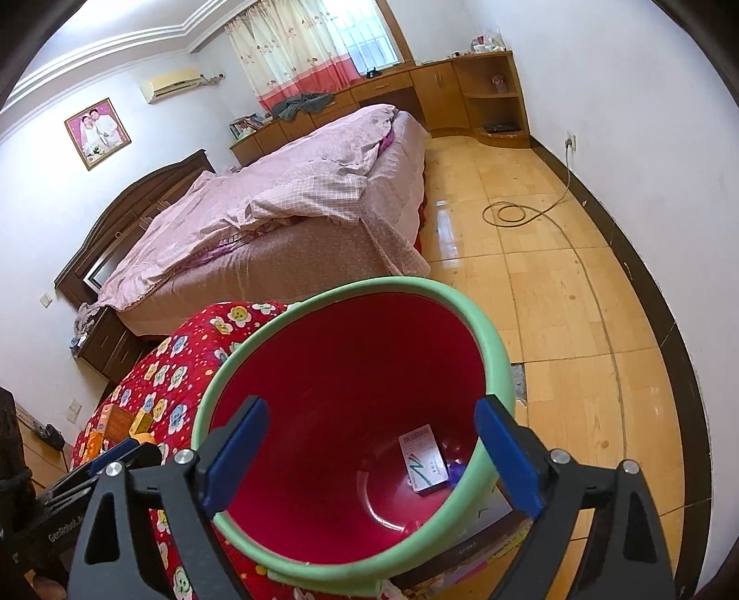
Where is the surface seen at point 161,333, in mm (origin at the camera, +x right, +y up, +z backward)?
(-1220, -170, -1336)

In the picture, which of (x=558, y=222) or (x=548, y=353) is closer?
(x=548, y=353)

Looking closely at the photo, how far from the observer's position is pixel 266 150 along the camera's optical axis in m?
2.926

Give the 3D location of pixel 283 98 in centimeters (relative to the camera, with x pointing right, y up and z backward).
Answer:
(-101.7, 244.8, -267.8)

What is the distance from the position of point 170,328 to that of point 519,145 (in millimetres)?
2650

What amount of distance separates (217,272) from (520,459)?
1020 millimetres

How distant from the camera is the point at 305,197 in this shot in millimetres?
684

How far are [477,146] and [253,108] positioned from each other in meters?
2.787

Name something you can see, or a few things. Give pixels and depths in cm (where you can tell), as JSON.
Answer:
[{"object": "white carton", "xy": [424, 459], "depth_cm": 32.3}, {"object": "coiled cable", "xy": [513, 212]}, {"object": "yellow tiled floor", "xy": [578, 323], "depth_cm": 71.1}, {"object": "white wall", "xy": [647, 115]}]

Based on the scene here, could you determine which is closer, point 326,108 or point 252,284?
point 252,284

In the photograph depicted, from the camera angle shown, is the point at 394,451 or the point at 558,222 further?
the point at 558,222

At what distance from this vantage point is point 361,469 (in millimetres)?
339

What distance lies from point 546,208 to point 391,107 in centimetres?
118.1

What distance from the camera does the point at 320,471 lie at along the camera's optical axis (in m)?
0.298

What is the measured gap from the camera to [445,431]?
1.108ft

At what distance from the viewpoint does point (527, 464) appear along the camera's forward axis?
63mm

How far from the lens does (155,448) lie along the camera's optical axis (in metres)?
0.129

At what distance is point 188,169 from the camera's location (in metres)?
2.312
